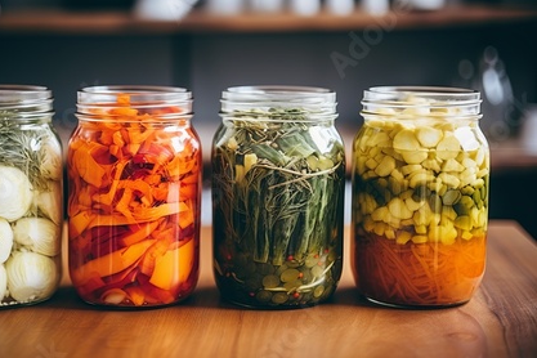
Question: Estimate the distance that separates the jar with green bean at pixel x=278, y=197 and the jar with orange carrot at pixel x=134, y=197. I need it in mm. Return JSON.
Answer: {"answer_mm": 107}

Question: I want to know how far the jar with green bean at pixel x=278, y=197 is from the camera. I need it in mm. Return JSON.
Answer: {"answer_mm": 923}

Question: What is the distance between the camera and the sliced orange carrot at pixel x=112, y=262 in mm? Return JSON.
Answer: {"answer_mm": 933}

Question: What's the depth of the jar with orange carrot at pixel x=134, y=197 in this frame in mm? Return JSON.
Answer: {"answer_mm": 919}

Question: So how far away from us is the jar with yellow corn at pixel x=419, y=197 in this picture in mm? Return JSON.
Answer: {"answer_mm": 932}

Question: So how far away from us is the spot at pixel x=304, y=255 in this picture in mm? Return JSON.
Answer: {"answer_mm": 939}

